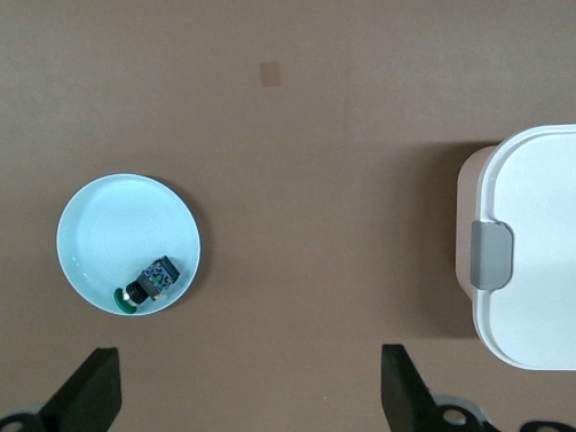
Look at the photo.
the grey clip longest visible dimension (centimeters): 6.6
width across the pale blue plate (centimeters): 18.8
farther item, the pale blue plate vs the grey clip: pale blue plate
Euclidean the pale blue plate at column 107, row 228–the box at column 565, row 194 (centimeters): 52.0
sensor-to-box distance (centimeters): 40.3
